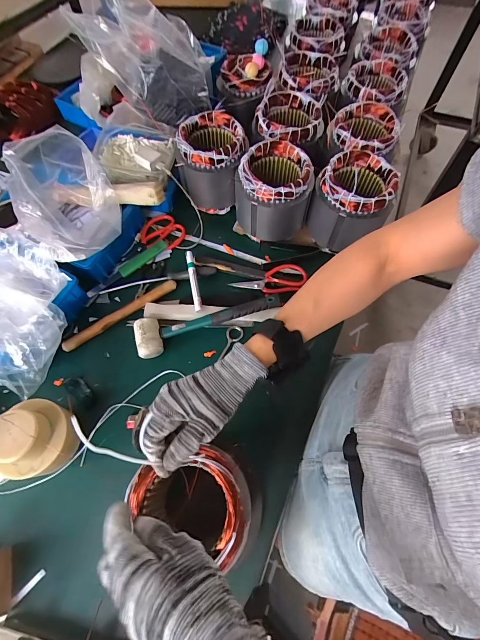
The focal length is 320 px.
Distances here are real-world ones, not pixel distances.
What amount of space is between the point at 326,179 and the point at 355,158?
9.8 cm

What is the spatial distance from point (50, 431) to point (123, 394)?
0.428 feet

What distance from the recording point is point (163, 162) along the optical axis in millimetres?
677

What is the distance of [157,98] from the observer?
0.670 metres

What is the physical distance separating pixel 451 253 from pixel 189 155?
50.3 centimetres

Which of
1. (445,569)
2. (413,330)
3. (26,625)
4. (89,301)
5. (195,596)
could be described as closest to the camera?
(195,596)

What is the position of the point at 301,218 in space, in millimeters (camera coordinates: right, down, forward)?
(138, -229, 722)

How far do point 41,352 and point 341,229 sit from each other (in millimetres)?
581

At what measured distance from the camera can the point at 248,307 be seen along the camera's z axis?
61.7 centimetres

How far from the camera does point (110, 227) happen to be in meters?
0.621

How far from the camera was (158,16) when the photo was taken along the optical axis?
2.068 ft

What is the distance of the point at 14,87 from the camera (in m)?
0.827

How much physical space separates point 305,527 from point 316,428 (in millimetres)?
154

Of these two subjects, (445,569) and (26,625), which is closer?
(445,569)

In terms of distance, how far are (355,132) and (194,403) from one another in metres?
0.700

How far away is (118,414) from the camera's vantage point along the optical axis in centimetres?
57.8

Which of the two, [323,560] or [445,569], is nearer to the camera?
[445,569]

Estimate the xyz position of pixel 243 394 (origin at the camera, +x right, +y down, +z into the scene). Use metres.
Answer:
(0.003, 0.075, 0.327)

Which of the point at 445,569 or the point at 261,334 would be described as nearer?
the point at 445,569

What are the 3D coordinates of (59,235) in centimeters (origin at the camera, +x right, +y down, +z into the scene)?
(-31.4, -14.7, 55.9)

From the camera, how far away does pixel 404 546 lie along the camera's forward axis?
26.4 centimetres

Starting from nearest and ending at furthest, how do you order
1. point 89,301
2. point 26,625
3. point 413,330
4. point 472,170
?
point 472,170, point 26,625, point 89,301, point 413,330

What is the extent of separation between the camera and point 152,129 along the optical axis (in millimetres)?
719
